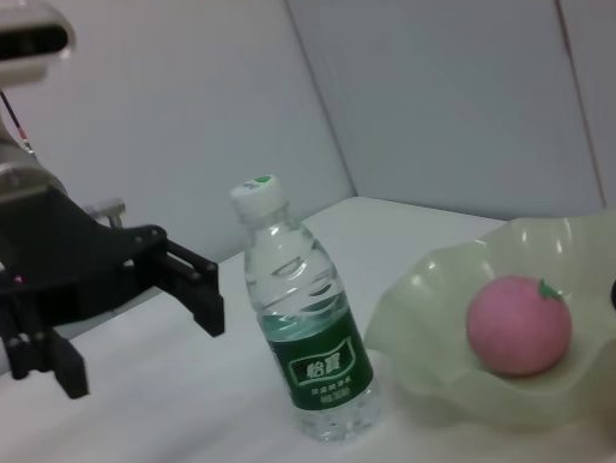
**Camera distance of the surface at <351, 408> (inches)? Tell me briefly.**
From the lens, the surface at <351, 408> is about 18.1 in away.

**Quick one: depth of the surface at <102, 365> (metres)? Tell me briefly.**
In camera coordinates, the surface at <102, 365> has a depth of 0.733 m.

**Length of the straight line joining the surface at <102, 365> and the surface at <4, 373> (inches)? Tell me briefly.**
Going straight from the surface at <102, 365> to the surface at <4, 373> covers 6.6 in.

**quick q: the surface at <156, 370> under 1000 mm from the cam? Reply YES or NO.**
YES

